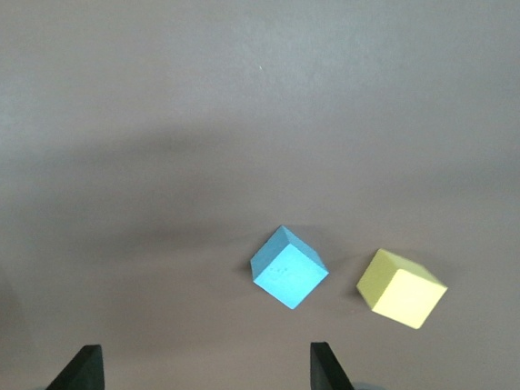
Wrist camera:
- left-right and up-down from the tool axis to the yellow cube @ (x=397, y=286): 20.0 cm right, then 4.2 cm down
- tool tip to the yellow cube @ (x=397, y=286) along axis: 22.5 cm
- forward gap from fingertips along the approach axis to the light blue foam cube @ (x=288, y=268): 22.3 cm
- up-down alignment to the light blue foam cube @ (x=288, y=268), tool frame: 2.0 cm down
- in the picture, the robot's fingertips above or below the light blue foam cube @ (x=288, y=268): below
